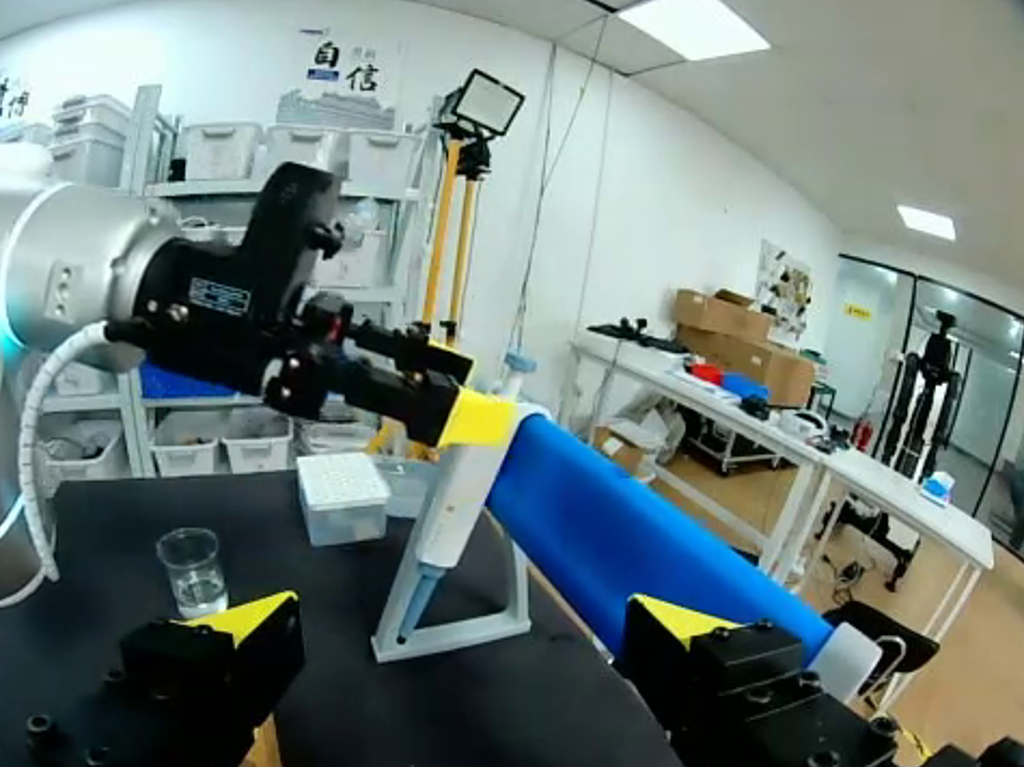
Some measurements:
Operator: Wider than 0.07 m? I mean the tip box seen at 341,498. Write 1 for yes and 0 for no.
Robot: 1
